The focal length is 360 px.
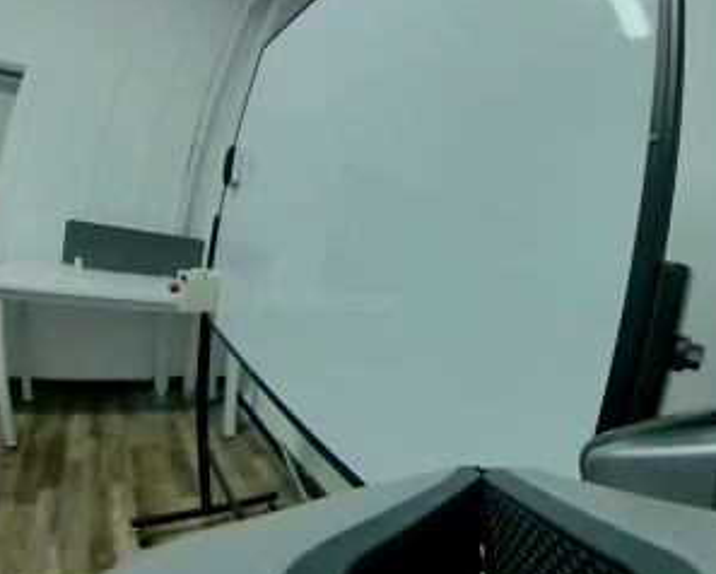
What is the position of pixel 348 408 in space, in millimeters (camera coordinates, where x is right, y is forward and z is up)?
(-17, 480, -159)

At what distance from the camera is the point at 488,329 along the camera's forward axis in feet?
0.990

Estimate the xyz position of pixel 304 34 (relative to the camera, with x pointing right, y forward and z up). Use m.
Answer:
(-0.157, 0.804, 0.590)

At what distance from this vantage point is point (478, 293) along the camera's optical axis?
31.3 cm

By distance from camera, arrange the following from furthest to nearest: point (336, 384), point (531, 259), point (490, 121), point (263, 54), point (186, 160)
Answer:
point (186, 160) → point (263, 54) → point (336, 384) → point (490, 121) → point (531, 259)

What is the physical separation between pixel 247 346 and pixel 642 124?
0.821m

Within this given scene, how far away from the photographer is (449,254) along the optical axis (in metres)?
0.347

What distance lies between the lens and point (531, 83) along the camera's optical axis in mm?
279

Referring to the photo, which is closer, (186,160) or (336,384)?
(336,384)

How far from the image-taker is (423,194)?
1.269ft

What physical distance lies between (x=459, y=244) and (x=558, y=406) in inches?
6.87

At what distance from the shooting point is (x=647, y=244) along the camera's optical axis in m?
0.184

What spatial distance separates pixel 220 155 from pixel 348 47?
6.767 feet

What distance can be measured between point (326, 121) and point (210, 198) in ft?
6.707

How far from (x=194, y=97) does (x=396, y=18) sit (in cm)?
225.3

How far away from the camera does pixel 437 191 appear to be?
1.206 feet

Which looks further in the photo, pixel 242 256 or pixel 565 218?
pixel 242 256

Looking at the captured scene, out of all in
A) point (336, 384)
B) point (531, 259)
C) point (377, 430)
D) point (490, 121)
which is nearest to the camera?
point (531, 259)

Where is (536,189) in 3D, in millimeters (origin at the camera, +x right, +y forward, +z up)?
(142, 269, 83)

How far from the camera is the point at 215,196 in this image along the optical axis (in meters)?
2.438

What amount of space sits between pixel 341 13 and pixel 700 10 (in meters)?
0.796

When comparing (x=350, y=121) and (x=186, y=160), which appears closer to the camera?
(x=350, y=121)

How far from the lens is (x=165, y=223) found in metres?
2.297
